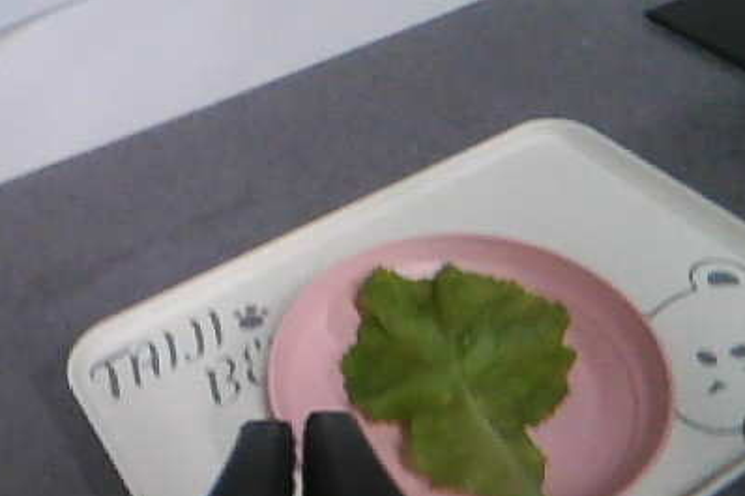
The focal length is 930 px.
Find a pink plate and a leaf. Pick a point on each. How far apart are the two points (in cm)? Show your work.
Pink plate: at (609, 425), depth ~ 45.7 cm
Leaf: at (459, 358), depth ~ 46.9 cm
Difference in the image plane ~ 7.7 cm
Depth difference = 46.9 - 45.7 = 1.2 cm
Total distance = sqrt(difference in the image plane**2 + depth difference**2) = sqrt(7.7**2 + 1.2**2) = 7.8 cm
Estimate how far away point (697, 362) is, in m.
0.488
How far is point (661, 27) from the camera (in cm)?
73.7
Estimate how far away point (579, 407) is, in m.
0.466
